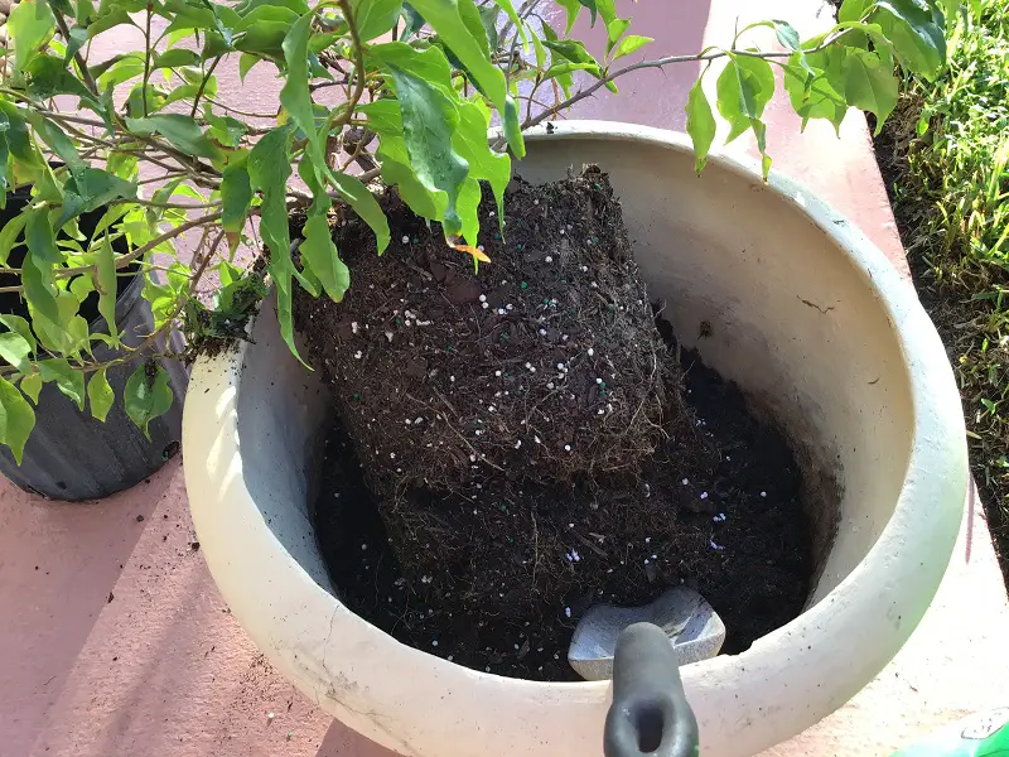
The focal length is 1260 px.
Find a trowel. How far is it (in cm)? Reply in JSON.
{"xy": [664, 613], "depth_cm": 74.0}
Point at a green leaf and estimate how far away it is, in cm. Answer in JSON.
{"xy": [275, 220], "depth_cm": 51.7}
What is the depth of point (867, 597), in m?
0.60
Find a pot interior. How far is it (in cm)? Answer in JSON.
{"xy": [747, 341], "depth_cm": 82.1}
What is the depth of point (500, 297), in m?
0.69
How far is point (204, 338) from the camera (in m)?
0.71
